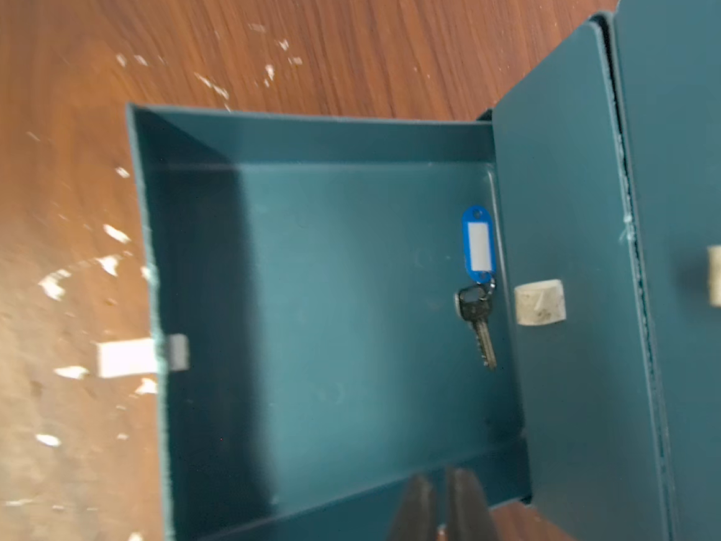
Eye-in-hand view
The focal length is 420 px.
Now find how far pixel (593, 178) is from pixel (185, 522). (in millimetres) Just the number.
234
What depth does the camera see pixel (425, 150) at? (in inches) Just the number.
10.4
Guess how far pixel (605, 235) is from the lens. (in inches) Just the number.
6.2
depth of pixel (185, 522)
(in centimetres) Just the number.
21.1
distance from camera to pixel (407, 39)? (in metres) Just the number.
0.313
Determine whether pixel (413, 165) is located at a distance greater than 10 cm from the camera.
Yep.
